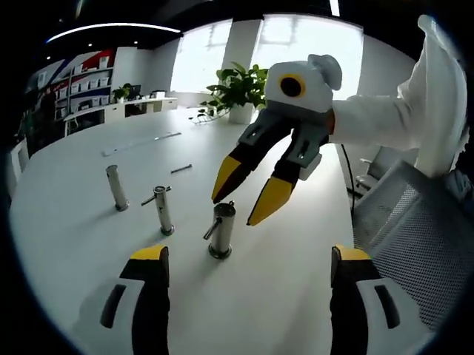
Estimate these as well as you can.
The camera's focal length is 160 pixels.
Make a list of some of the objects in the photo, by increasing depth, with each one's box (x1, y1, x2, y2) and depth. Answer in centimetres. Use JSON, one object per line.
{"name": "metal cylindrical post", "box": [153, 186, 175, 235], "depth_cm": 13.9}
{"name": "metal cylindrical post", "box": [209, 201, 236, 259], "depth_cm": 15.3}
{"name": "metal cylindrical post", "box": [106, 165, 129, 212], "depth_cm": 17.3}
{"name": "green potted plant", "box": [198, 62, 268, 124], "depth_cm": 71.7}
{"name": "white cabinet", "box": [161, 99, 178, 111], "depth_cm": 266.6}

